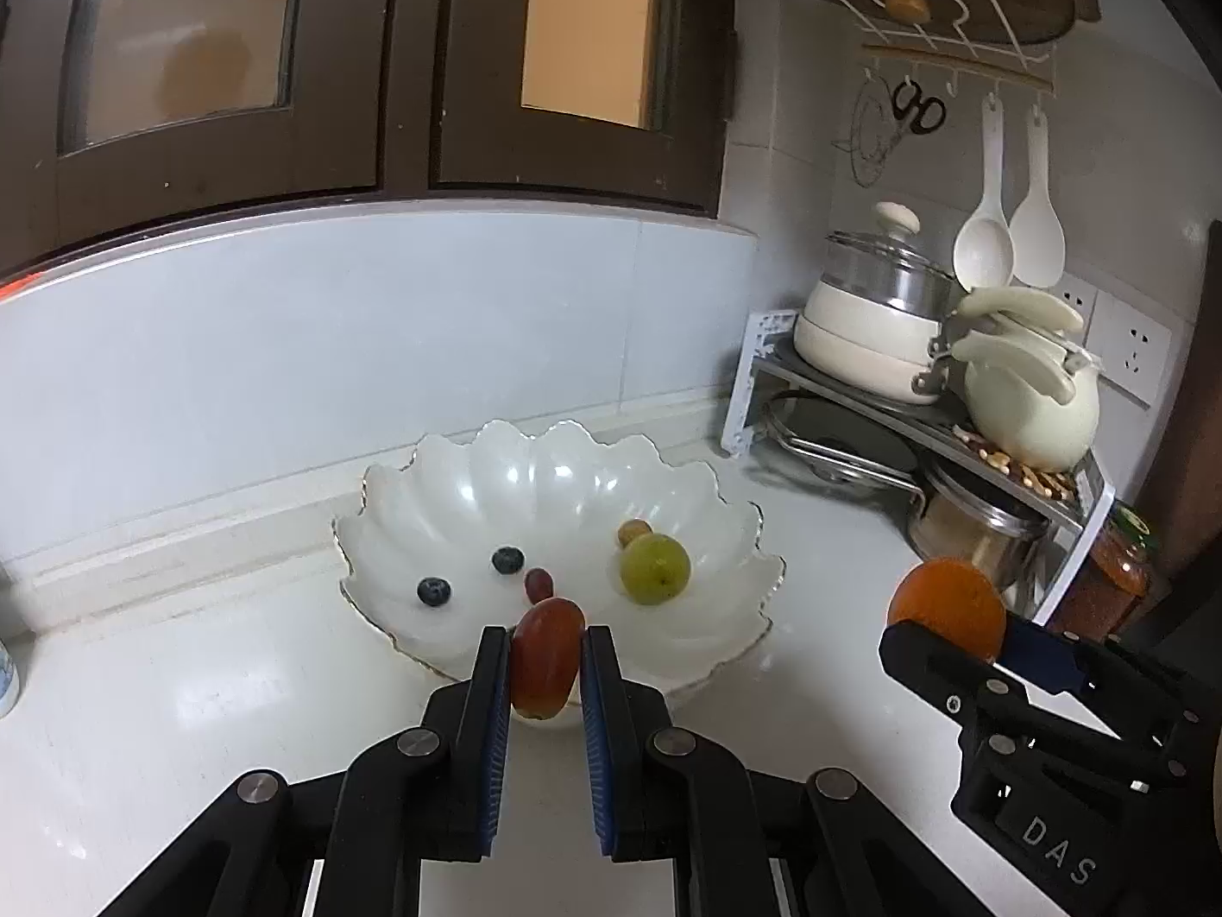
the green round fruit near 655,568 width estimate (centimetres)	4.9
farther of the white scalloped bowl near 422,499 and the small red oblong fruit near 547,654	white scalloped bowl
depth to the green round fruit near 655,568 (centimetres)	34.2
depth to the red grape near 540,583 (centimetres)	35.3
